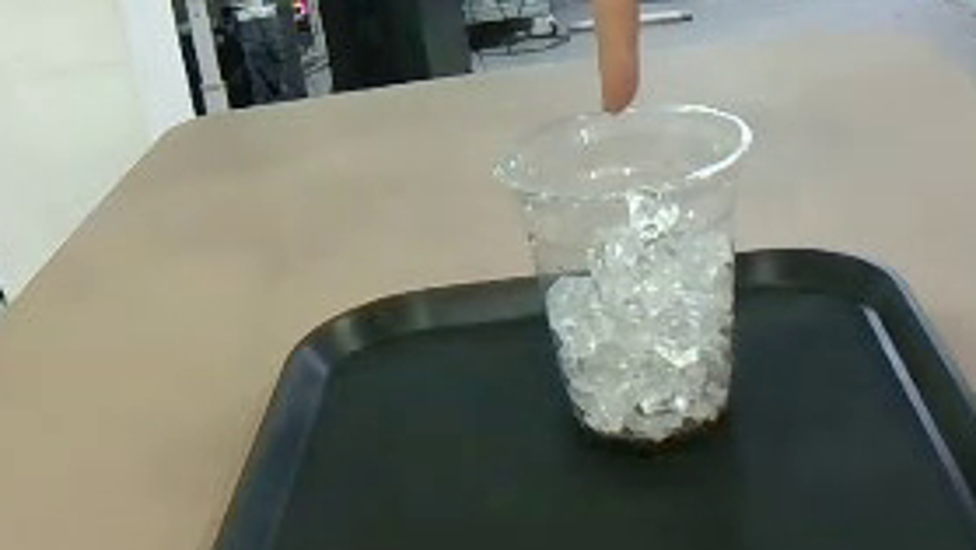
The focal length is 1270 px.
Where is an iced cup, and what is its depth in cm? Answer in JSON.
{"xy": [624, 197], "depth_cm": 40.0}
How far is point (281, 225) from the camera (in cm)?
72.6
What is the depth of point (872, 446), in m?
0.413
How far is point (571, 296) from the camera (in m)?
0.422
